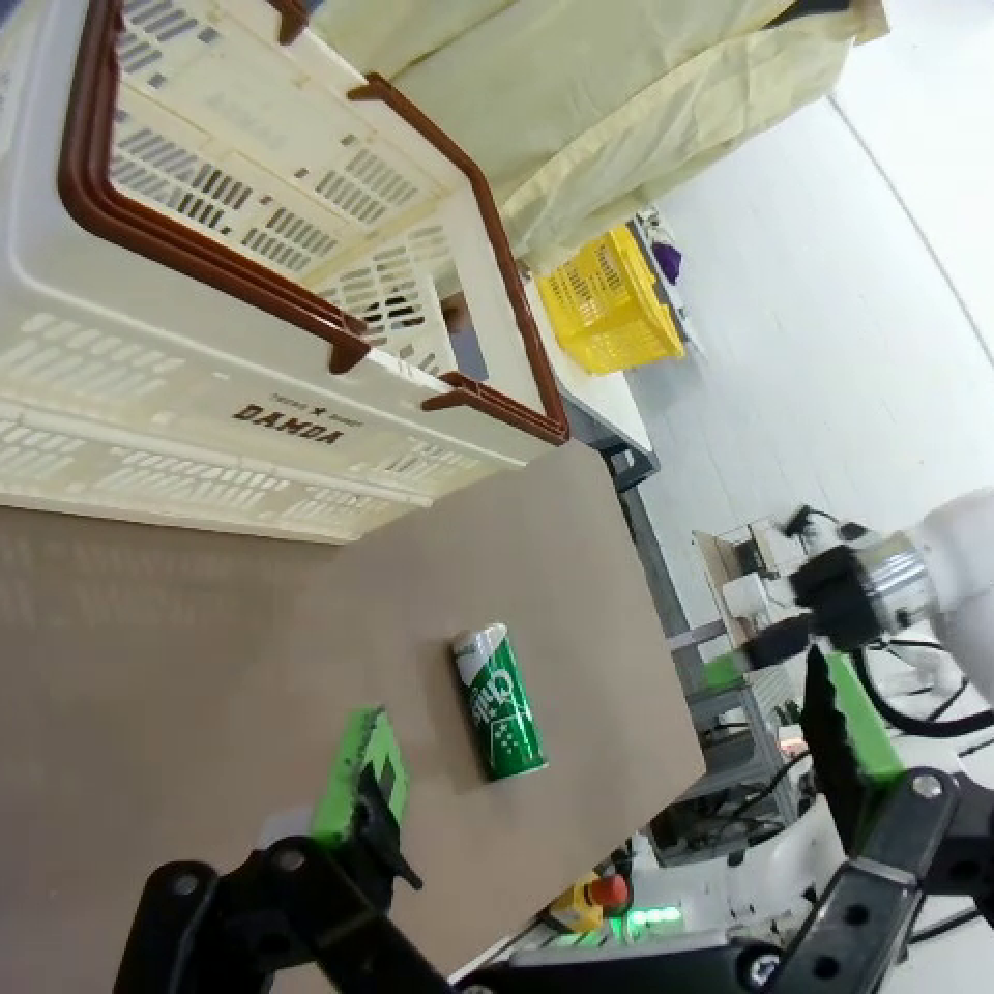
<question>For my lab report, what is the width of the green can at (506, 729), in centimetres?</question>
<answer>Around 4.9 centimetres across.</answer>
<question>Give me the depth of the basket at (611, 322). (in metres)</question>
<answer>It's roughly 1.431 metres from the lens.</answer>
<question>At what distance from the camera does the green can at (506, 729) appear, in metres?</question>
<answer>I'd estimate 0.622 metres.</answer>
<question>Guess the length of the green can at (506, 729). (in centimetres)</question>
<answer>Looks like 12.9 centimetres.</answer>
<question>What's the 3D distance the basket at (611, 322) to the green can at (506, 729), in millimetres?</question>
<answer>Just about 991 millimetres.</answer>
